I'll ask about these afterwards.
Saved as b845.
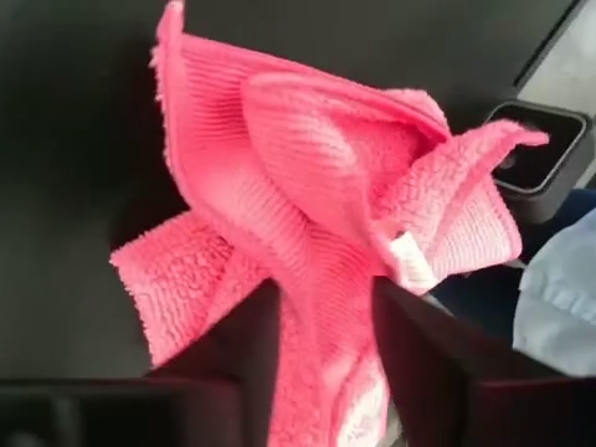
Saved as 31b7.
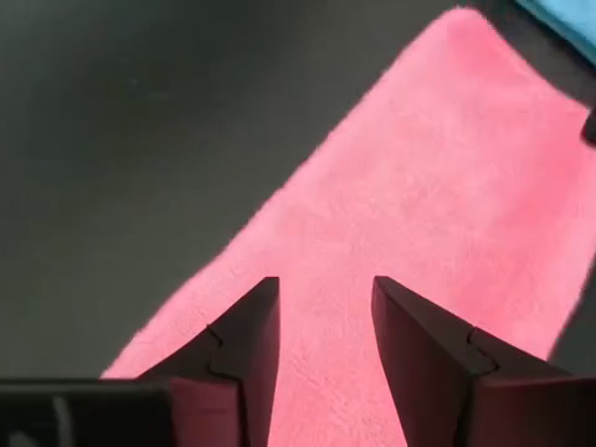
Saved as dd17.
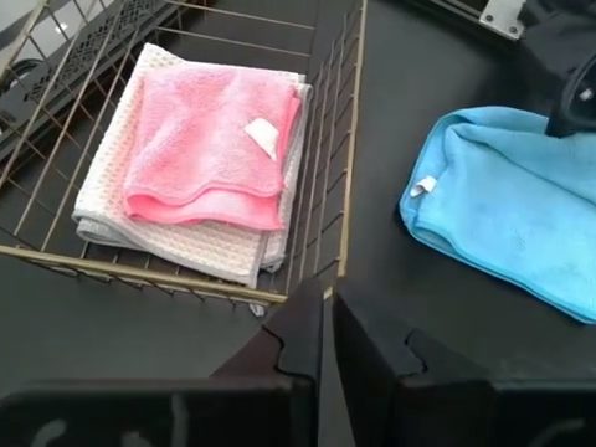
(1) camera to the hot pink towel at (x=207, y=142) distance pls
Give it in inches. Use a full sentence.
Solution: In this image, the depth of the hot pink towel at (x=207, y=142) is roughly 12.9 inches.
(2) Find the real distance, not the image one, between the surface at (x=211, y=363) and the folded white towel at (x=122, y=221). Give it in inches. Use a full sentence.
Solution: Measured point to point, the surface at (x=211, y=363) and the folded white towel at (x=122, y=221) are 5.0 inches apart.
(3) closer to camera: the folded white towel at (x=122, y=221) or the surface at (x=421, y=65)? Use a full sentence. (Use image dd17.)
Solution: Checking the folded white towel at (x=122, y=221) against the surface at (x=421, y=65), the one with less depth is the folded white towel at (x=122, y=221).
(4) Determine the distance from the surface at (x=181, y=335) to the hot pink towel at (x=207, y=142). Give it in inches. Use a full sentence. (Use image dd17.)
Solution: The real-world distance between the surface at (x=181, y=335) and the hot pink towel at (x=207, y=142) is approximately 6.1 inches.
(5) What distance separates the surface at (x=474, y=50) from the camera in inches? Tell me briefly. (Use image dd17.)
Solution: The camera depth at the surface at (x=474, y=50) is 18.8 inches.
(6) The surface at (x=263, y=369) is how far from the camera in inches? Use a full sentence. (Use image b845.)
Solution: The estimated depth of the surface at (x=263, y=369) from the camera is 2.9 inches.
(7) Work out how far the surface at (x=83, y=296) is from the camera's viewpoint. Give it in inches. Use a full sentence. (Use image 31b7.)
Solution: The distance between the lens and the surface at (x=83, y=296) is 6.8 inches.
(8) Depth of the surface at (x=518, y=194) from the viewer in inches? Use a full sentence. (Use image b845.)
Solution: The photo places the surface at (x=518, y=194) at a depth of 7.1 inches.
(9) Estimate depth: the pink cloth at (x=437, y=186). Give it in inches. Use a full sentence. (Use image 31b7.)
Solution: The z-distance from the camera to the pink cloth at (x=437, y=186) is 8.0 inches.
